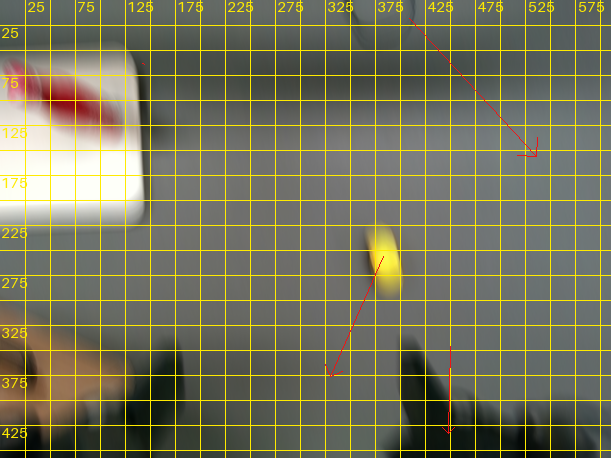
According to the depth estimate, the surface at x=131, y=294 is 25 in from the camera.
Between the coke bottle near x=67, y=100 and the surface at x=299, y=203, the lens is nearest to the coke bottle near x=67, y=100.
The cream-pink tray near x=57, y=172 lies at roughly 25 in from the camera.
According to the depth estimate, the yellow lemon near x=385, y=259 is 23 in from the camera.
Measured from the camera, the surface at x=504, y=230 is 24 in away.
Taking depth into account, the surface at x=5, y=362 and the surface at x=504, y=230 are 31 in apart.
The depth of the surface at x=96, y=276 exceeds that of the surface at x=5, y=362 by 4 in.
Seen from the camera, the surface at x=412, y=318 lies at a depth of 24 in.
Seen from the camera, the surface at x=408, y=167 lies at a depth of 24 in.
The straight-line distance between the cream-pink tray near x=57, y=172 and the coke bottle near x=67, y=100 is 8 in.
